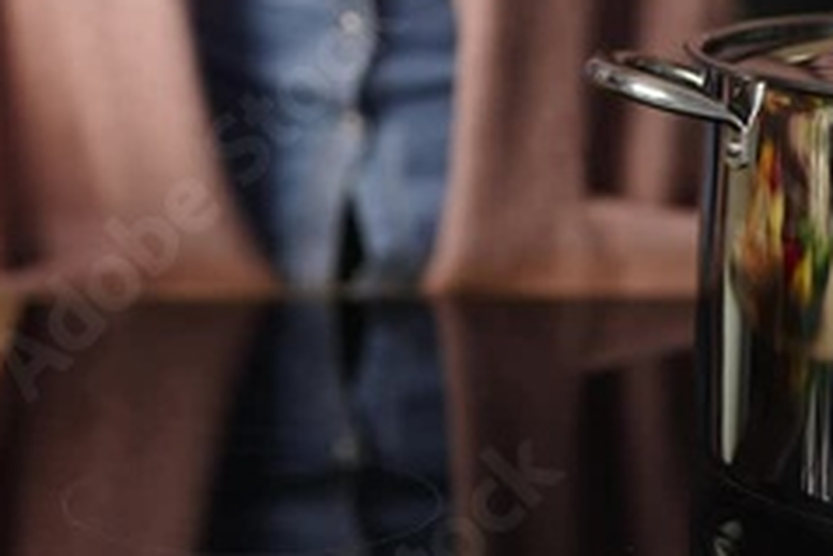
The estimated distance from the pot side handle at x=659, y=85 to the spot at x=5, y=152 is 70 centimeters.
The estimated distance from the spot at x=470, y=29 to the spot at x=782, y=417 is 57 centimeters.
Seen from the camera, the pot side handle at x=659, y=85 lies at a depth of 139 centimeters.
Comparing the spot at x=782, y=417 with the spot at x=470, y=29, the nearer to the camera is the spot at x=782, y=417.
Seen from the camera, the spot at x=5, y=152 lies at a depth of 203 centimeters.
